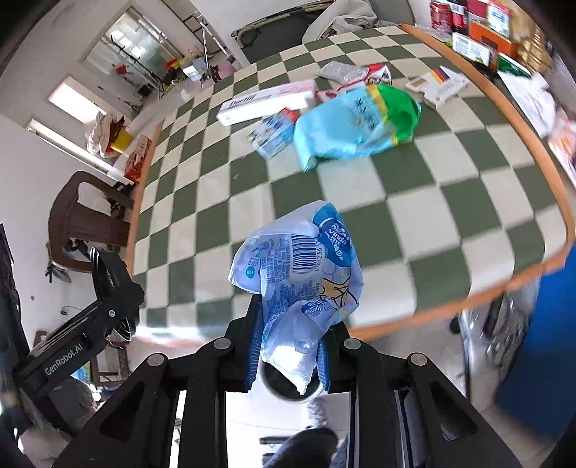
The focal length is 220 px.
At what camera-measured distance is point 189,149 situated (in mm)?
463

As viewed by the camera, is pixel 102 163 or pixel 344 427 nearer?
pixel 344 427

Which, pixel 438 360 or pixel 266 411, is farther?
pixel 266 411

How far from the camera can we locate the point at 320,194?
0.294 metres

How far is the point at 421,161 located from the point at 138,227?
0.598 meters

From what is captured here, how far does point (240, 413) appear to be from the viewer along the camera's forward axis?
3.140 ft

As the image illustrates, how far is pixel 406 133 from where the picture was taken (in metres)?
0.240

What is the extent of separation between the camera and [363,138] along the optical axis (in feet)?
0.838

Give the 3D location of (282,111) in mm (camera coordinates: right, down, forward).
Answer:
(-7, -229, 332)

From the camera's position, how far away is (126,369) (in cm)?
140.6

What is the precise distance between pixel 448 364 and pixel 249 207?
0.969m

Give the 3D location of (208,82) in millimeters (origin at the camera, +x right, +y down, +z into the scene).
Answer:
(-503, -1064, 1104)

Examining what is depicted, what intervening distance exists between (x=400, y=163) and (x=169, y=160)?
0.523 m

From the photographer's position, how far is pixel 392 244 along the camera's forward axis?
9.42 inches

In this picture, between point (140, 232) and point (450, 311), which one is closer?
point (450, 311)

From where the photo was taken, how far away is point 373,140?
25.1cm

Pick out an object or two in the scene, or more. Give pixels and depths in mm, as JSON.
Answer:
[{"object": "flat packet", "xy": [437, 86], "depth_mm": 256}, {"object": "long white box", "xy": [266, 102], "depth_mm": 356}, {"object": "small milk carton", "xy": [275, 135], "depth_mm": 323}]

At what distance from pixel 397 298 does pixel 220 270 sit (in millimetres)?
246
